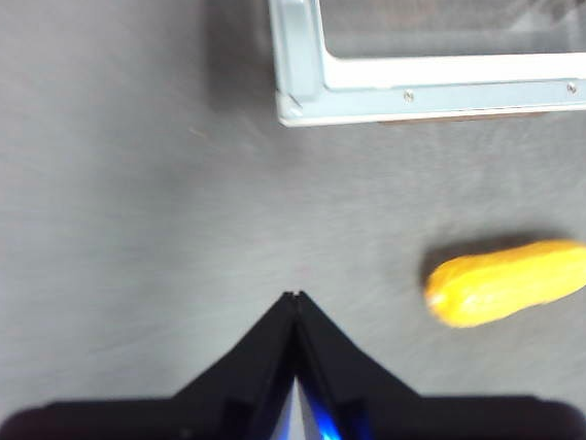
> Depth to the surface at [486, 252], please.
36.0 centimetres
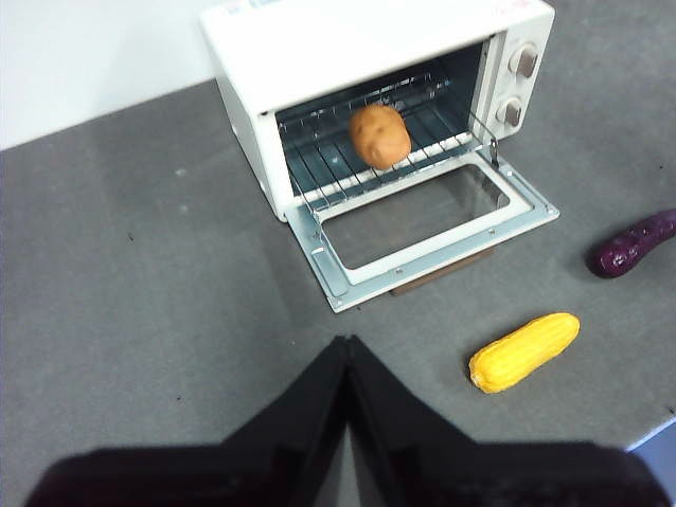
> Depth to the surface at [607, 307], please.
53.5 centimetres
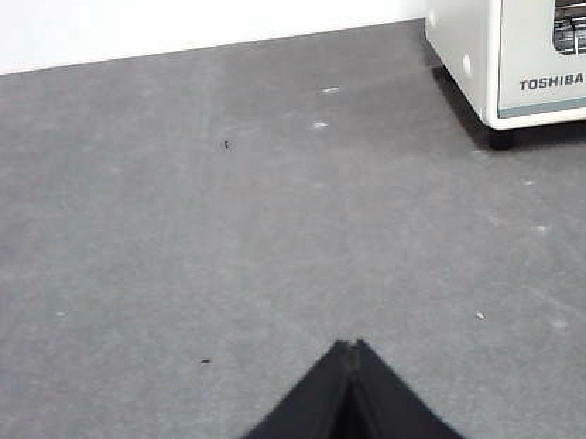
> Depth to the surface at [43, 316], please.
35.5 centimetres
